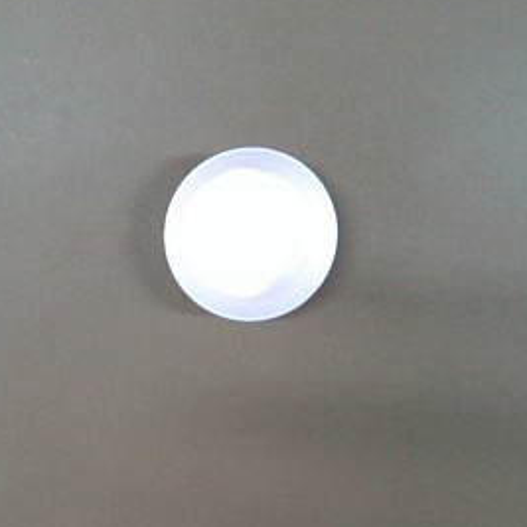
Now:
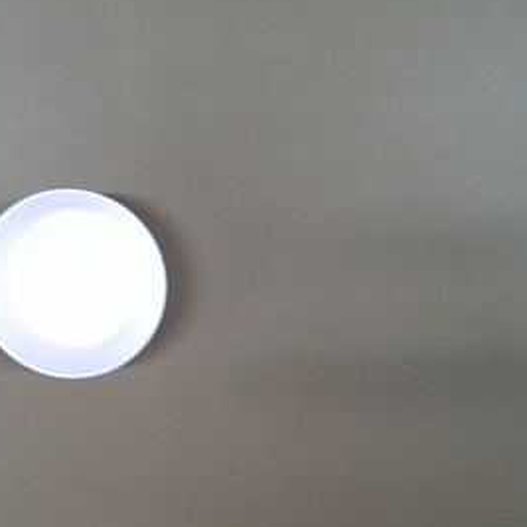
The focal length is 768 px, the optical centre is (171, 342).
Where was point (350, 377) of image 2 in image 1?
[478, 352]
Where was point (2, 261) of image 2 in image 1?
[186, 208]
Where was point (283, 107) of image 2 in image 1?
[453, 99]
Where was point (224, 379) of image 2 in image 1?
[364, 341]
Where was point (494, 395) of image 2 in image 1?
out of view
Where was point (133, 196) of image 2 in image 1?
[307, 164]
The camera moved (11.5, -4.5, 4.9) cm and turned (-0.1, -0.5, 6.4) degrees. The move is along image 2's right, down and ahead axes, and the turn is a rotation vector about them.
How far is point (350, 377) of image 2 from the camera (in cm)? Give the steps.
Match in image 1: (478, 352)
Lens distortion: small
Without the rotation = (478, 352) rotated by (0.1, 0.5, -6.4) degrees = (485, 316)
Shift in x = 485 - 350 = 135 px
Pixels from centre = 485 - 171 = 314 px
Depth = (focal length · move right - pixels from centre · move ahead) / shift = (768 · 11.5 - 314 · 4.9) / 135 = (8832 - 1538.6) / 135 = 7293.4 / 135 = 54.0 cm
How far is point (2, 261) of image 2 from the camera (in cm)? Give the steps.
Match in image 1: (186, 208)
Lens distortion: small
Without the rotation = (186, 208) rotated by (0.1, 0.5, -6.4) degrees = (178, 205)
Shift in x = 178 - 2 = 176 px
Pixels from centre = 178 - 171 = 7 px
Depth = (focal length · move right - pixels from centre · move ahead) / shift = (768 · 11.5 - 7 · 4.9) / 176 = (8832 - 34.3) / 176 = 8797.7 / 176 = 50.0 cm
